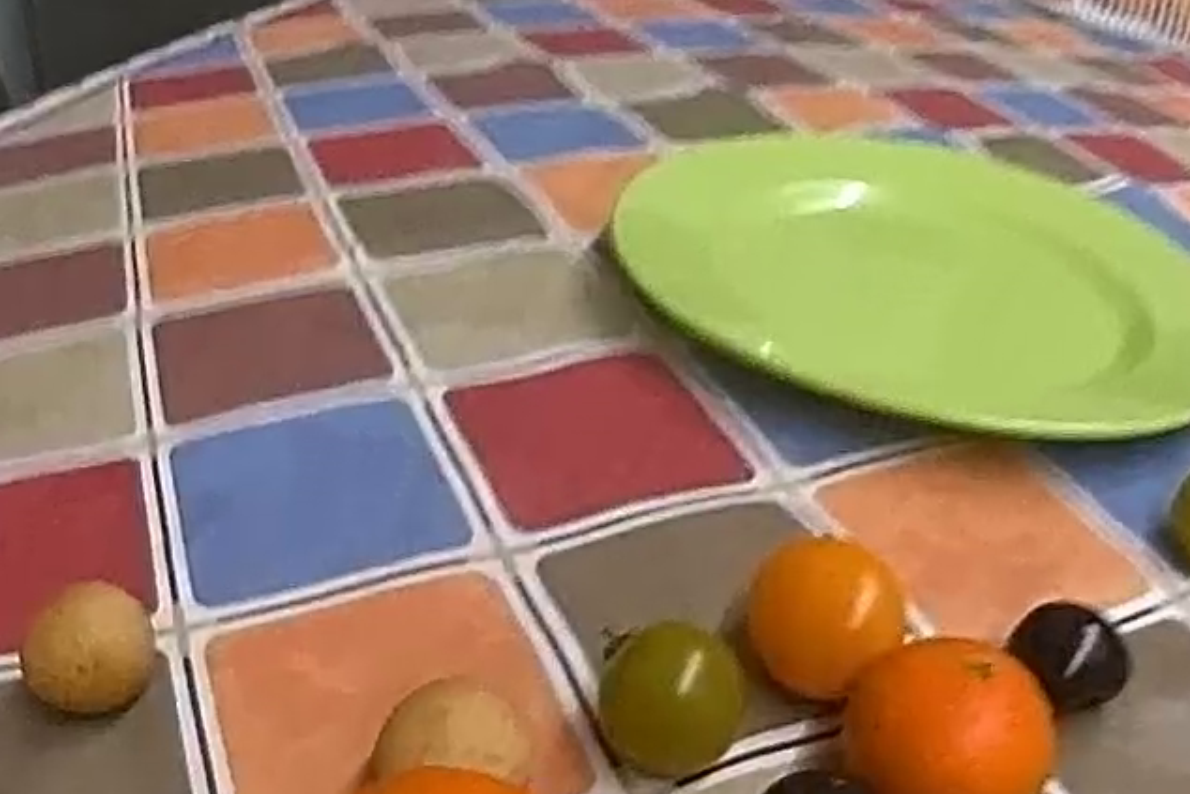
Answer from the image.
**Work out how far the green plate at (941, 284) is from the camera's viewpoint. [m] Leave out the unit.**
0.383

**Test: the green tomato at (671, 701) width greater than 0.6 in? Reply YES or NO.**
YES

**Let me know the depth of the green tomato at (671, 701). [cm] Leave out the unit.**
20.5

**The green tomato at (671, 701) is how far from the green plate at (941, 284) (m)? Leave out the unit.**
0.237

